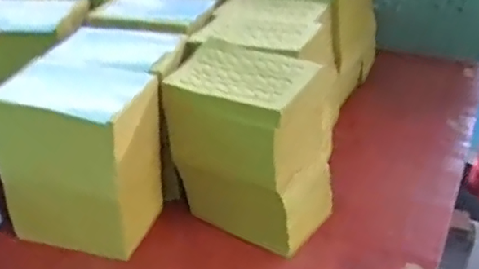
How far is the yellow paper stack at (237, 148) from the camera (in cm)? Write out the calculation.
Edges: (249, 48), (249, 242)
True span ≈ 25.0 cm
Apparent span = 242 − 48 = 194 px
Focal length ≈ 570 px
Distance = focal length × true span / apparent span = 570 × 25.0 / 194 = 73.5 cm
